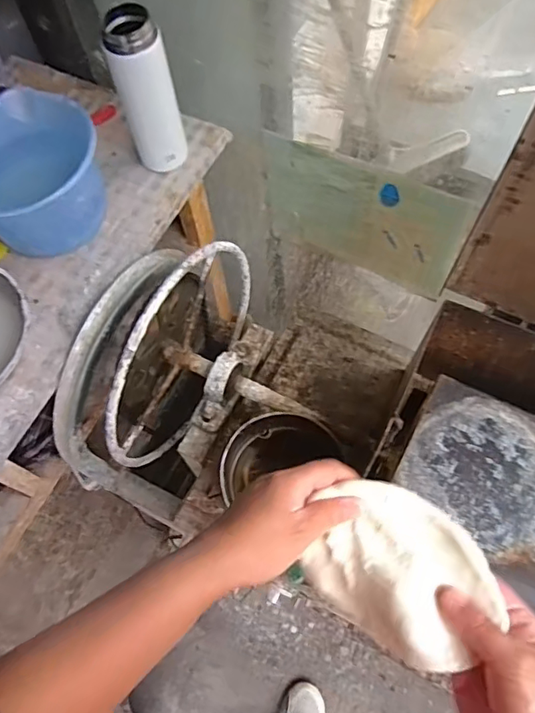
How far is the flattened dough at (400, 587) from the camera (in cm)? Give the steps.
Endpoints: (325, 488), (506, 630)
Real span ≈ 16.3 cm
Span in the image = √((506 − 325)² + (630 − 488)²) = 230 px
Focal length ≈ 530 px
Depth = focal length × real span / span in the image = 530 × 16.3 / 230 = 37.6 cm
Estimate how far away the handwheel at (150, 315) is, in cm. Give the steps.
Endpoints: (235, 243), (113, 460)
Real span ≈ 30.3 cm
Span in the image = √((235 − 113)² + (460 − 243)²) = 249 px
Depth = focal length × real span / span in the image = 530 × 30.3 / 249 = 64.5 cm
